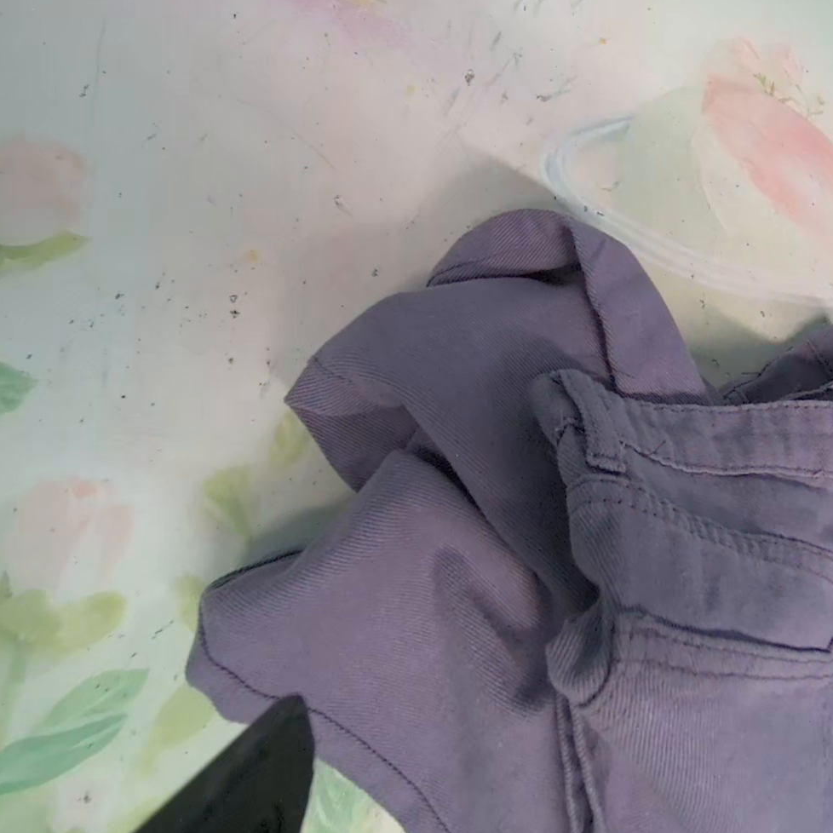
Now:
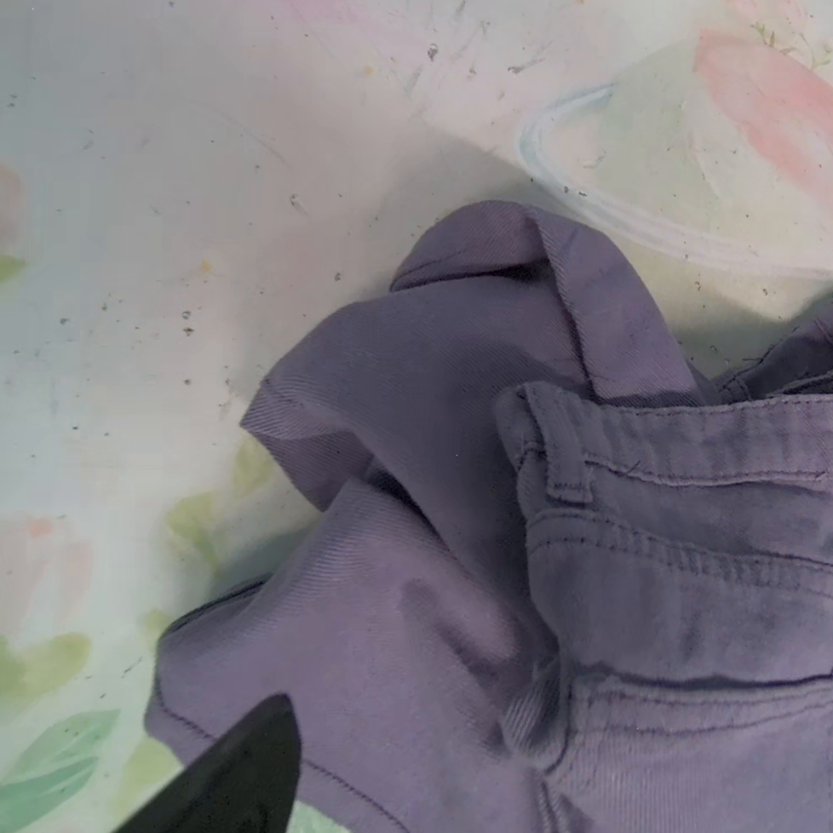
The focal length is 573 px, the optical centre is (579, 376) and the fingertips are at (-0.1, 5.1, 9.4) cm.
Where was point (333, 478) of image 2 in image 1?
[367, 455]
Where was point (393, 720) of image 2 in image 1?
[418, 685]
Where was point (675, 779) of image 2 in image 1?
[699, 717]
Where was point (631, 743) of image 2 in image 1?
[664, 676]
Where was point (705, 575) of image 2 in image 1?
[721, 545]
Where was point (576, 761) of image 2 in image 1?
[616, 689]
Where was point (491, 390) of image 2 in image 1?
[526, 376]
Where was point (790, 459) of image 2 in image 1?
[791, 456]
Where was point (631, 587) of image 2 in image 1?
[661, 545]
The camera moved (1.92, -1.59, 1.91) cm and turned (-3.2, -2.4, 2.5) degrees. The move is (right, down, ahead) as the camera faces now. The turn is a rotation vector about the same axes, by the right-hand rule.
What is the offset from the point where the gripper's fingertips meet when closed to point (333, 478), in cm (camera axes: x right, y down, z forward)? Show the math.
In image 1: (367, 455)
Lens distortion: small
Corrected for the turn = (367, 455) rotated by (3.2, 2.4, -2.5) degrees = (398, 430)
Parallax in x = 398 − 333 = 65 px
Pixels from centre = 398 − 579 = -181 px
Depth = (focal length × move right − pixels from centre × move ahead) / parallax = (573 × 1.92 − (-181) × 1.91) / 65 = (1100.16 − (-345.71)) / 65 = 1445.87 / 65 = 22.2 cm
Right of the camera ≈ -9.6 cm
Down from the camera ≈ 3.7 cm
From the fingertips = (right, down, depth) − fingertips = (-9.6, 3.7, 22.2) − (-0.1, 5.1, 9.4) = (-9.5, -1.4, 12.8) cm
Between the fingers? no
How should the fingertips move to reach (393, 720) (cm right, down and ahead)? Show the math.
In image 1: (418, 685)
Lens distortion: small
Corrected for the turn = (418, 685) rotated by (3.2, 2.4, -2.5) degrees = (460, 648)
Parallax in y = 648 − 720 = -72 px
Pixels from centre = 648 − 376 = 272 px
Depth = (focal length × move down − pixels from centre × move ahead) / parallax = (573 × (-1.59) − 272 × 1.91) / (-72) = (-911.07 − 519.52) / (-72) = -1430.59 / (-72) = 19.9 cm
Right of the camera ≈ -6.4 cm
Down from the camera ≈ 11.1 cm
From the fingertips = (right, down, depth) − fingertips = (-6.4, 11.1, 19.9) − (-0.1, 5.1, 9.4) = (-6.3, 6.0, 10.5) cm
Between the fingers? no
